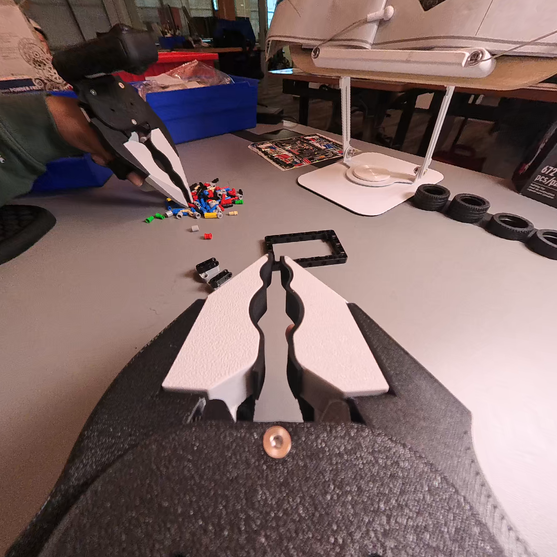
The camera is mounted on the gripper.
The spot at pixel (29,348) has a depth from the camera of 0.196 meters.
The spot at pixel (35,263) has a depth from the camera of 0.272 meters.
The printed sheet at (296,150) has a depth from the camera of 0.524 meters.
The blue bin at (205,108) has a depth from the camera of 0.552 meters.
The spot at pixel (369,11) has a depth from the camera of 0.265 meters.
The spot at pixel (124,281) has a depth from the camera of 0.249 meters.
